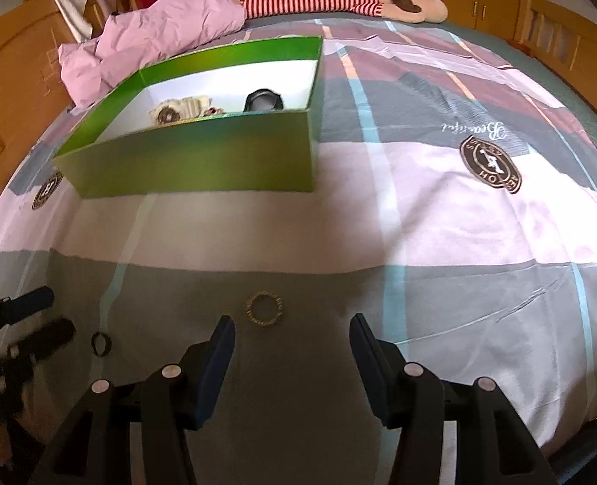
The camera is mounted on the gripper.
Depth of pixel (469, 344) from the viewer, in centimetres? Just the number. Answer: 13.0
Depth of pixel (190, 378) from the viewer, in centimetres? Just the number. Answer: 7.0
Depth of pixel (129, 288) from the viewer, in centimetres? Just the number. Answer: 17.0
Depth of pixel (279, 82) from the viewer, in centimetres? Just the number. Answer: 30.1
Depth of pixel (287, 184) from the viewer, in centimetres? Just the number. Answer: 19.7
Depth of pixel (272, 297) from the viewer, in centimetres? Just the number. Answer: 15.9
